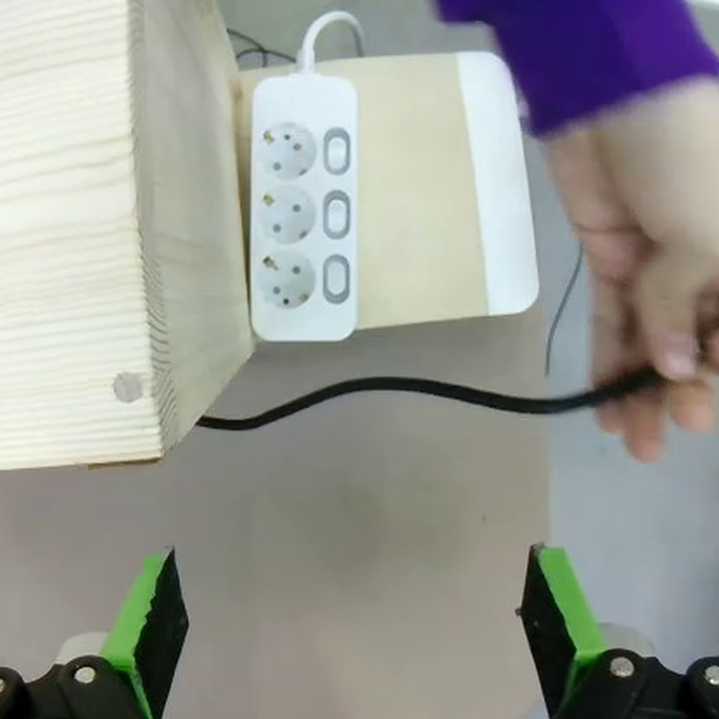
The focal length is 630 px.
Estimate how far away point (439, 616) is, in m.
0.54
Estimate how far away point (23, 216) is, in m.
0.14
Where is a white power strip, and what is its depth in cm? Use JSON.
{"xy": [305, 111], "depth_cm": 37.9}
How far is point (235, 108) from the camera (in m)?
0.39
